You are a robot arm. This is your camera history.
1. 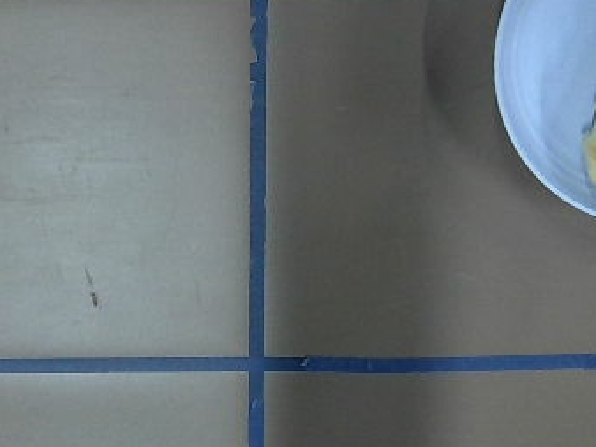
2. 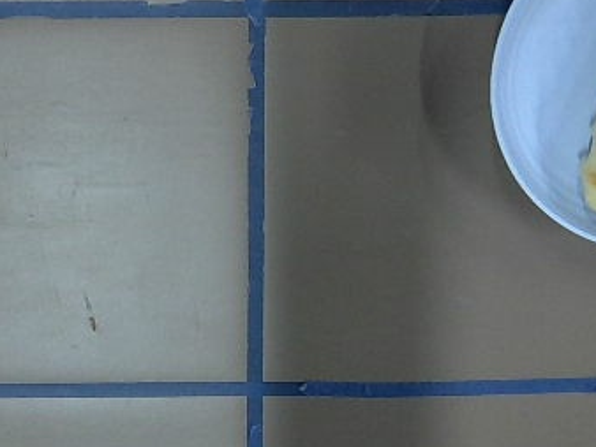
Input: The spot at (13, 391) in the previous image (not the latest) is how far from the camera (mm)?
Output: roughly 522 millimeters
